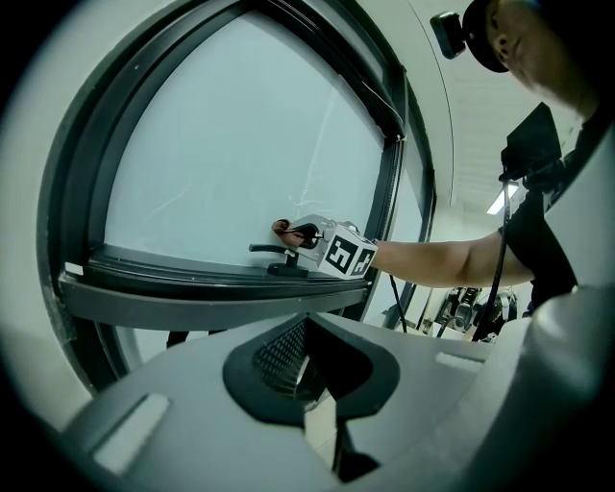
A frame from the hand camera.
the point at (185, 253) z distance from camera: 23.9 centimetres
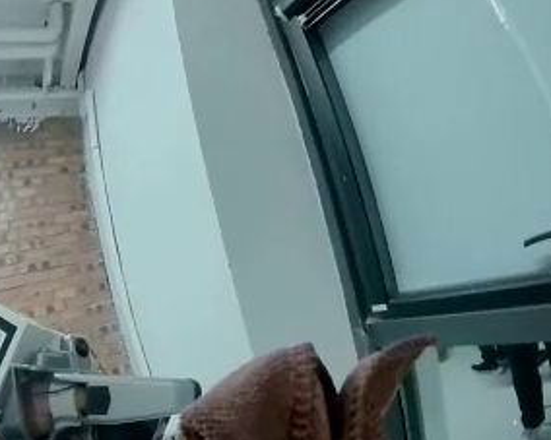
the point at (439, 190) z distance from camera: 57.1 centimetres
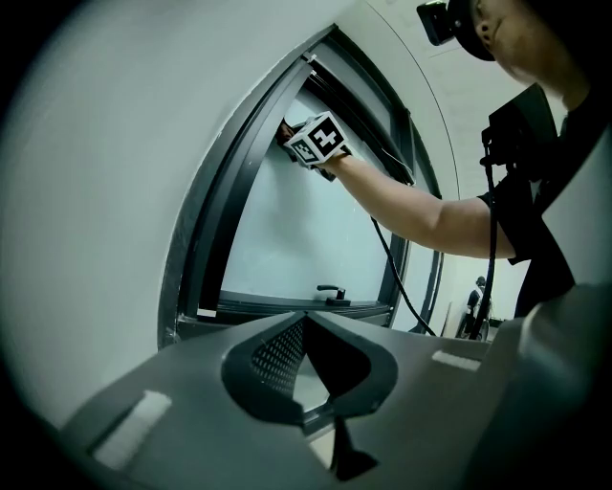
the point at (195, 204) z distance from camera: 19.7 centimetres
